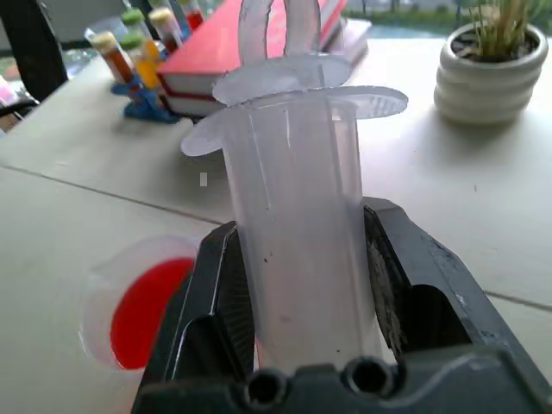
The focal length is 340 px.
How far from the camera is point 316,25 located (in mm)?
82

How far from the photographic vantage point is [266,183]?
78 millimetres

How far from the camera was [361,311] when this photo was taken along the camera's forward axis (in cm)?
8.4

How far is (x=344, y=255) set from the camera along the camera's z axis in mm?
81

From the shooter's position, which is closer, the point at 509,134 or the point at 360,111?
the point at 360,111

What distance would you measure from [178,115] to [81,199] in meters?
0.17

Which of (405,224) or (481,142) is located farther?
(481,142)

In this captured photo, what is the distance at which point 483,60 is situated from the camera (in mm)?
335

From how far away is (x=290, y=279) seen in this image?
0.265 ft

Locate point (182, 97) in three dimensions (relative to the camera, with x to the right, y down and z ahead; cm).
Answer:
(-10.9, -13.8, 42.8)

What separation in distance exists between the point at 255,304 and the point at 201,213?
0.30m

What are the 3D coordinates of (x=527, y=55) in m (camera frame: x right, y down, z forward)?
(0.246, -0.145, 0.323)

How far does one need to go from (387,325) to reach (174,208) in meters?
0.35

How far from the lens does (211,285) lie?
0.223 ft

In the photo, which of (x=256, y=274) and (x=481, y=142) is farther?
(x=481, y=142)

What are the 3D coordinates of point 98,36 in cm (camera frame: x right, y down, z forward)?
(-25.4, -25.4, 50.5)

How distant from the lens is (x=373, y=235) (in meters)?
0.08

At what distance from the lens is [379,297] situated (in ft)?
0.26

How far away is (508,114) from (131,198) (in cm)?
43.3

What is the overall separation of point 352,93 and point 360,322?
5.4 cm

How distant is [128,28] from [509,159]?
0.53 metres
